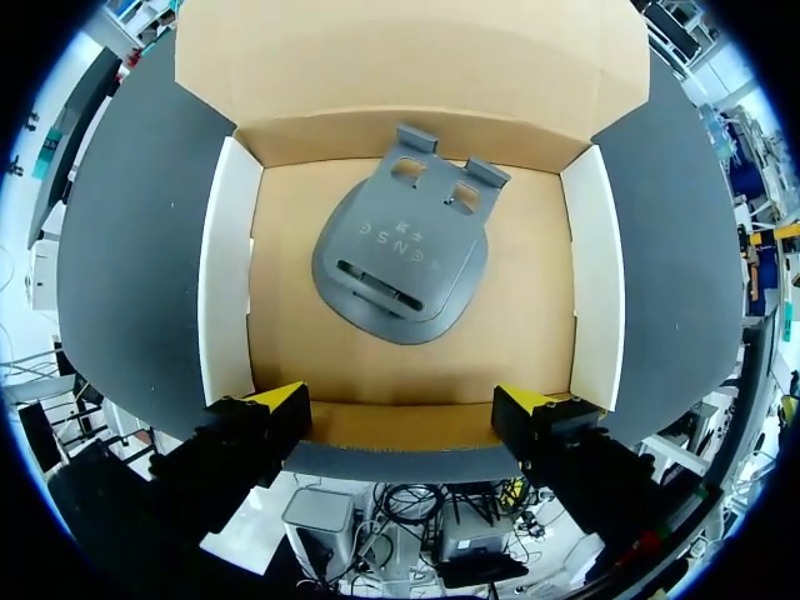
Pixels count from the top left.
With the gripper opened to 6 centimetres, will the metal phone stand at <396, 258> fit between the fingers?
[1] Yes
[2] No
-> 2
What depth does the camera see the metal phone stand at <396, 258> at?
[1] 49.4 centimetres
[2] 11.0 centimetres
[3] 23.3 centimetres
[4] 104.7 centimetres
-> 2
